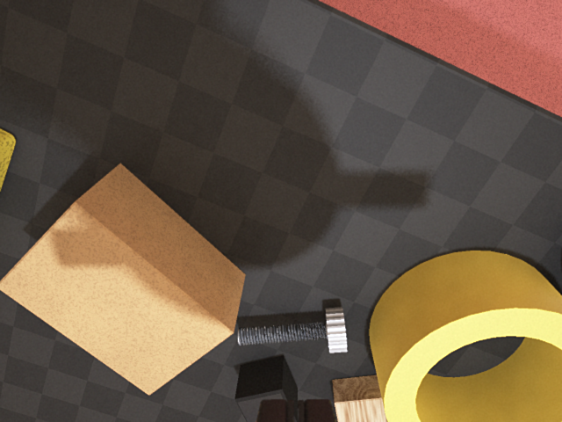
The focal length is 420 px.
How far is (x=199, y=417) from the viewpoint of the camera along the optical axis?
0.284 metres

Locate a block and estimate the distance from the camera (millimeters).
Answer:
(358, 399), 247 millimeters

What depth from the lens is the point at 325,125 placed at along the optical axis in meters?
0.197

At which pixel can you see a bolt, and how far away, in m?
(297, 332), 0.231 m

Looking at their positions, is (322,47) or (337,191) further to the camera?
(337,191)

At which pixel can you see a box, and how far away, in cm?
[130,282], 18.0 cm

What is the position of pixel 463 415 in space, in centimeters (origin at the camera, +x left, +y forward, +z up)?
(-10.2, 23.6, -11.5)

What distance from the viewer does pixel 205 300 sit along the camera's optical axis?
0.190 meters

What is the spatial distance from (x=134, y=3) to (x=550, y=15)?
2.986 ft

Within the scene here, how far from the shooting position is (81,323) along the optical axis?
0.625 feet

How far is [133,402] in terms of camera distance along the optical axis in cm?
28.1

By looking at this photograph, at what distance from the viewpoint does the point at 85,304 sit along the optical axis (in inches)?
7.32

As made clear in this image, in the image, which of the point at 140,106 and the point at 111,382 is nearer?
the point at 140,106

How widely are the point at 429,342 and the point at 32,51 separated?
22.0cm

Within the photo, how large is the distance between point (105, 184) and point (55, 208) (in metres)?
0.053

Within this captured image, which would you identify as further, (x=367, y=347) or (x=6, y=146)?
(x=367, y=347)

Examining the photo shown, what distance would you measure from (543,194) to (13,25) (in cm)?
25.8

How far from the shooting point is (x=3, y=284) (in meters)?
0.183

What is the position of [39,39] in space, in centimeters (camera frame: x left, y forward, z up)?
(10.7, 18.5, 7.6)

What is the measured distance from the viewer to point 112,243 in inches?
6.77
